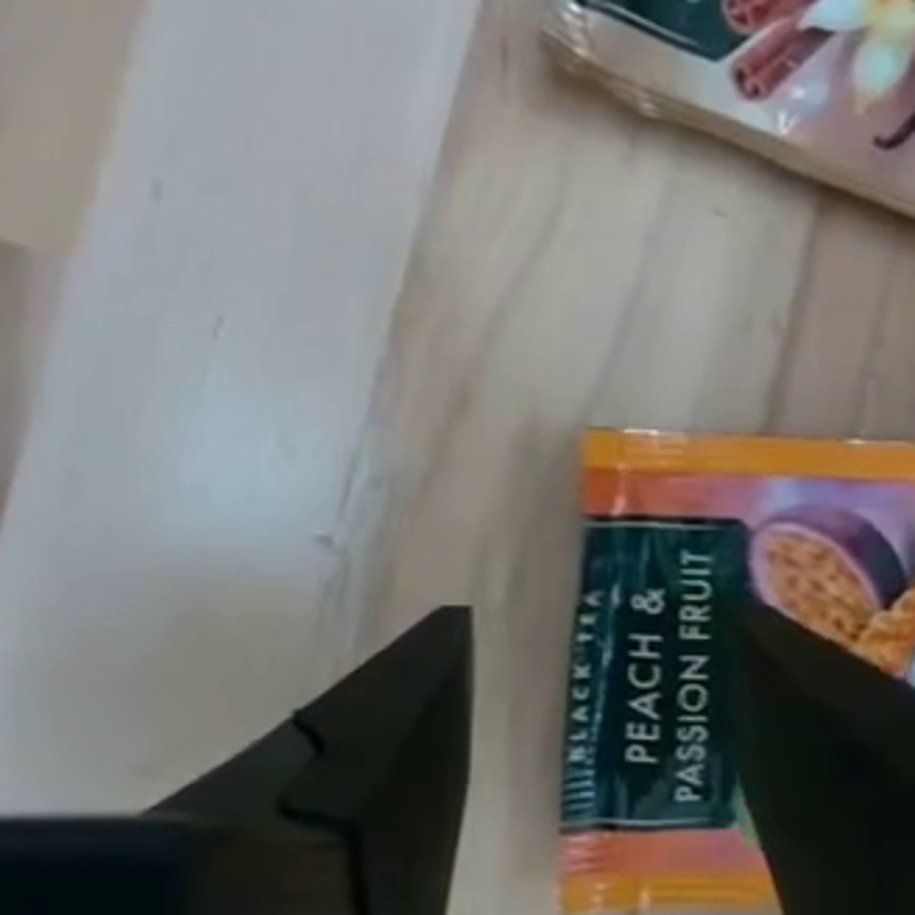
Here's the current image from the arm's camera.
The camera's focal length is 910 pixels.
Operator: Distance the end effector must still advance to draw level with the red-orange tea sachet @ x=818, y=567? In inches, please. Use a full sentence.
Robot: Depth-wise, along the approach, the red-orange tea sachet @ x=818, y=567 lies in front of the fingers by 0.7 inches.
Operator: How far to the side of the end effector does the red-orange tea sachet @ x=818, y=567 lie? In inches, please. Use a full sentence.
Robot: In the left-right direction, the red-orange tea sachet @ x=818, y=567 is displaced from the claw by 1.2 inches right.
